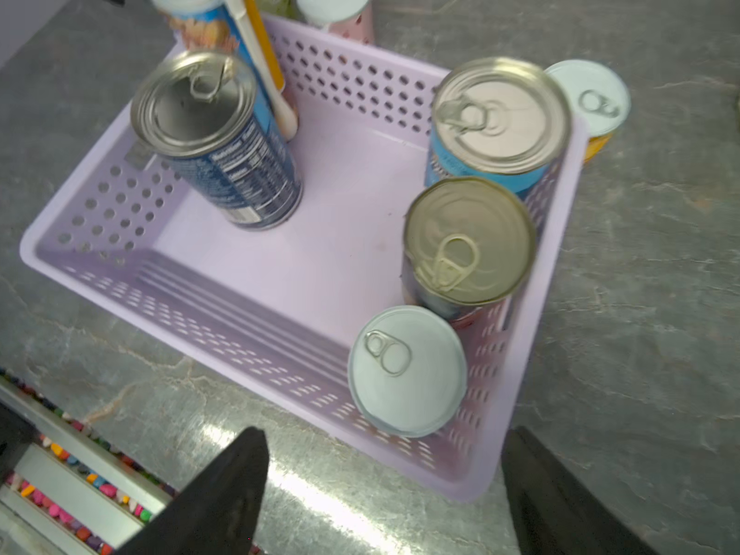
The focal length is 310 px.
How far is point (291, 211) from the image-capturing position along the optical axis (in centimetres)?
30.1

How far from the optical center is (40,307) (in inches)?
11.81

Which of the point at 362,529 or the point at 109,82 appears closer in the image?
the point at 362,529

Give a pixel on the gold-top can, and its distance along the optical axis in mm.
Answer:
(469, 245), 173 mm

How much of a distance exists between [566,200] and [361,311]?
174 millimetres

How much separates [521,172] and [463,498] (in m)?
0.17

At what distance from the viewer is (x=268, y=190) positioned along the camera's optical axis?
10.25 inches

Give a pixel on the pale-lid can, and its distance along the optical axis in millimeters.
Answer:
(409, 370), 197 millimeters

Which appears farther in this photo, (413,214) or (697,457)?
(697,457)

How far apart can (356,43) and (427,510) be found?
1.165ft

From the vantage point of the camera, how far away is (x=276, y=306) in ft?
0.92

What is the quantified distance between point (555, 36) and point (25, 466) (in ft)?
2.13

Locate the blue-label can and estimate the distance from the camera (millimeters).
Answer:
(500, 114), 191 millimeters

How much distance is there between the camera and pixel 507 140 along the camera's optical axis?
186 mm

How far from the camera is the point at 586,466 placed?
0.23 metres

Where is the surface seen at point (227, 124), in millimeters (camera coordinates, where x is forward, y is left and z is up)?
(206, 93, 94)

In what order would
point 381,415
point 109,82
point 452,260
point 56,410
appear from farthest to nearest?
1. point 109,82
2. point 56,410
3. point 381,415
4. point 452,260

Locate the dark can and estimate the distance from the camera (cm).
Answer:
[223,143], 20.4 cm

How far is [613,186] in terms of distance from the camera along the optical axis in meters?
0.29

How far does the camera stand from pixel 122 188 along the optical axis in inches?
9.97

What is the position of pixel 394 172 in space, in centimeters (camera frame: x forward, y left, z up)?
(31.1, -2.6, 9.9)
